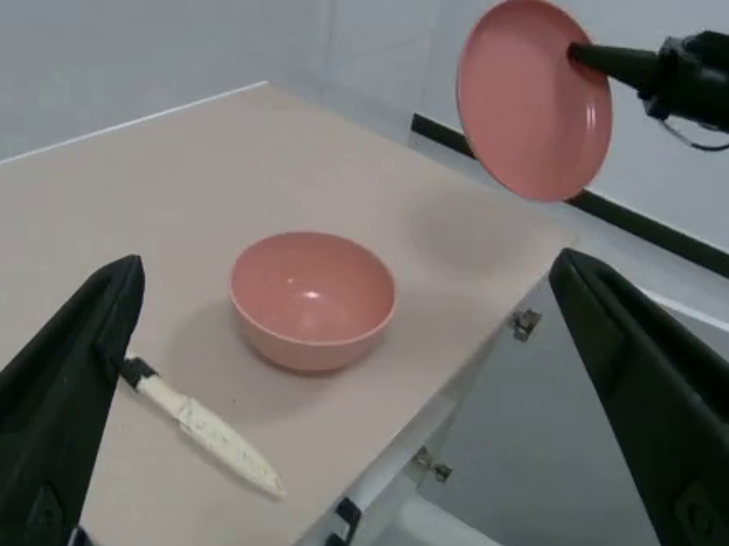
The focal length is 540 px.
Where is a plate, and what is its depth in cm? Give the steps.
Position in the image: (533, 99)
Edges: (457, 100), (611, 100)
Size in pixels = 611 - 457 = 154 px
True size ~ 14.7 cm
Distance from the camera = focal length * true size / size in pixels = 540 * 14.7 / 154 = 51.5 cm
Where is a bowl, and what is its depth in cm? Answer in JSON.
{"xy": [312, 301], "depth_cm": 53.2}
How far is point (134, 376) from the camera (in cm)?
44.3
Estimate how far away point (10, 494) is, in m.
0.07
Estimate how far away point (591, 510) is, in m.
0.90
